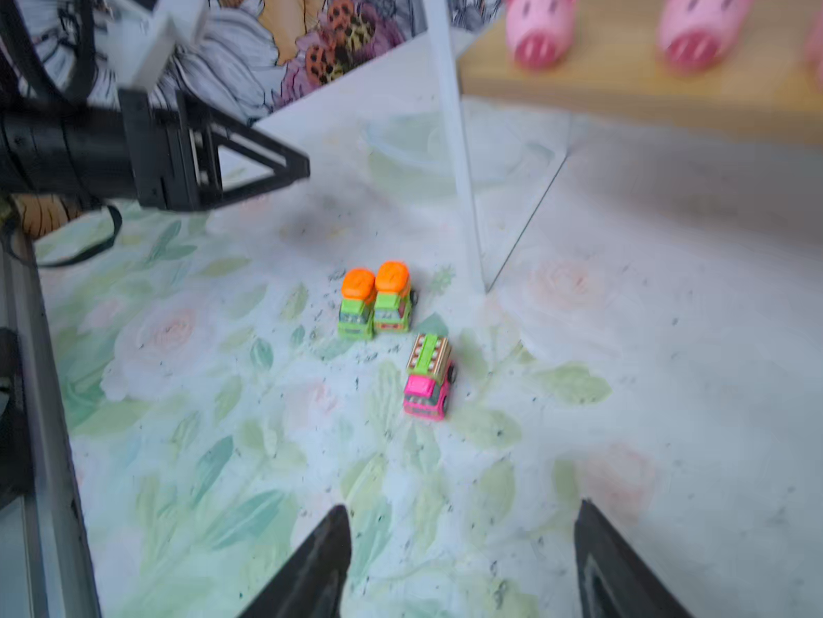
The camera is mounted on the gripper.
Side offset from my fingertips to the pig at (702, 21)? Answer: right: 3.7 in
In the tool frame, what's the up-or-down component of the offset to the pig at (702, 21) from the tool axis? Answer: up: 4.9 in
How far away is the orange-and-green truck at (355, 324) from the hand's fingertips? Answer: ~8.4 in
Would the hand remain short of the pig at (702, 21) following a 3 in forward move along its axis? (yes/no) Answer: yes
